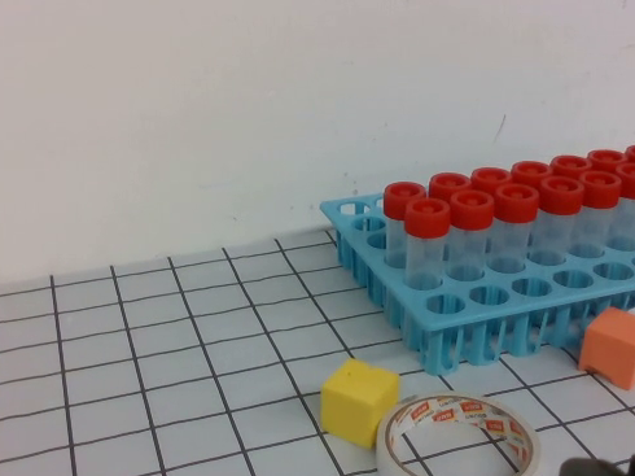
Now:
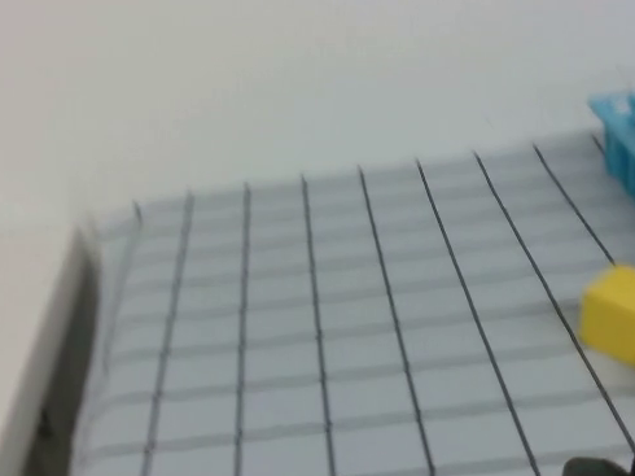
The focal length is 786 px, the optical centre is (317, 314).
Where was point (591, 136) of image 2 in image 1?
[325, 231]
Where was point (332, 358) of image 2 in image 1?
[85, 465]
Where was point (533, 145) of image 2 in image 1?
[274, 239]
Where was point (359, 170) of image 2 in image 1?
[109, 263]
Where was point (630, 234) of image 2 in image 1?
[361, 322]
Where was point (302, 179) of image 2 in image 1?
[49, 273]
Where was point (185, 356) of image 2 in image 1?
out of view
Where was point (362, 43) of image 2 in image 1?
[105, 143]
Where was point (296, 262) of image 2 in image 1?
[44, 363]
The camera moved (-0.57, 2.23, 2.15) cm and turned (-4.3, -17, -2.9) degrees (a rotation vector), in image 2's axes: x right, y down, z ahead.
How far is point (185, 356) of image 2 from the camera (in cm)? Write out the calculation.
Match in image 1: out of view, so can't triangulate
Depth by eye ≈ 47.5 cm
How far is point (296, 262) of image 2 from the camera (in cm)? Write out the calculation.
Match in image 1: (44, 363)
Lens distortion: small
Corrected for the turn = (44, 363) rotated by (4.3, 17, 2.9) degrees = (287, 295)
Disparity in y = 295 - 262 = 33 px
Pixels from centre = 295 - 314 = -19 px
Depth = (focal length * move down - pixels from centre * move ahead) / disparity = (786 * 2.23 - (-19) * 2.15) / 33 = (1752.78 - (-40.85)) / 33 = 1793.63 / 33 = 54.4 cm
